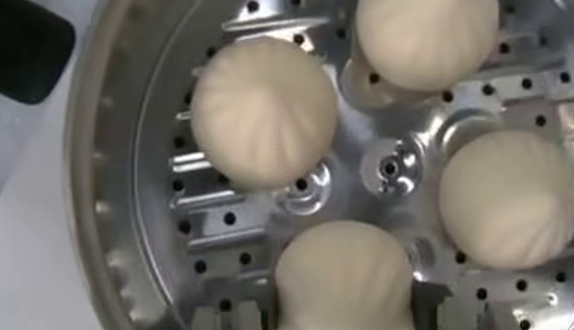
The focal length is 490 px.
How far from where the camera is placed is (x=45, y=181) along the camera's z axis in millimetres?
421

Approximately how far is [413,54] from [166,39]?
127mm

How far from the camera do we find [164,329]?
234 mm

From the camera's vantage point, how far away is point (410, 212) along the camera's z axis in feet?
0.879

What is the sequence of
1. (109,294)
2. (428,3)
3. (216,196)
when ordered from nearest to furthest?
1. (109,294)
2. (428,3)
3. (216,196)

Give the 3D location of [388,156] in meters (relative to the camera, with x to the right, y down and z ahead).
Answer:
(0.057, -0.005, 0.271)

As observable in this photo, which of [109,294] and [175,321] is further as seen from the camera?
[175,321]

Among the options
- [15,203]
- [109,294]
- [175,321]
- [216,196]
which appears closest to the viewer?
[109,294]

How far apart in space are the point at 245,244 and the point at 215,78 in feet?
0.303

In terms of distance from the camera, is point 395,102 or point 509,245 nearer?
point 509,245

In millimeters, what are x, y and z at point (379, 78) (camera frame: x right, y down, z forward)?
(52, -48, 275)

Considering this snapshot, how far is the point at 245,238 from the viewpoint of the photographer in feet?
0.891

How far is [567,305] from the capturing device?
0.253 meters

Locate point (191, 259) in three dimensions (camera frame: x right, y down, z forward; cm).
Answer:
(-5.1, 5.1, 27.0)

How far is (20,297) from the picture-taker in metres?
0.413

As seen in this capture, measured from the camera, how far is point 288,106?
228mm

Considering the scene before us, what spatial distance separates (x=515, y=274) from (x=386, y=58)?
13.9 centimetres

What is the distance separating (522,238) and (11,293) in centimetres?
39.1

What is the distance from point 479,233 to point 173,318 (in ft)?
0.524

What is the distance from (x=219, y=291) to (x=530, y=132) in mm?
192

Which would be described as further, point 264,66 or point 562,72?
point 562,72

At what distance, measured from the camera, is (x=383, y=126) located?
0.894 ft

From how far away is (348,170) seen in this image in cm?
27.2
